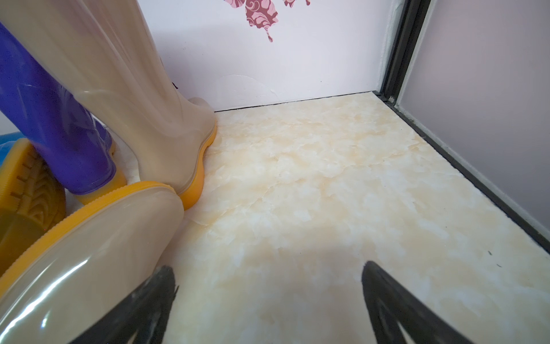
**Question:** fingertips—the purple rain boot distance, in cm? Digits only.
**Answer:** 26.5

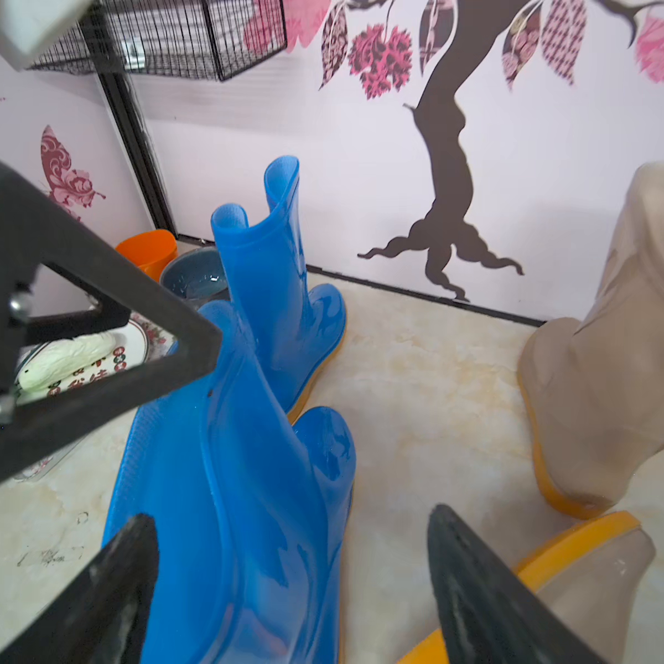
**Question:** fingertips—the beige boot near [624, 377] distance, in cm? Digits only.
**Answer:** 28.0

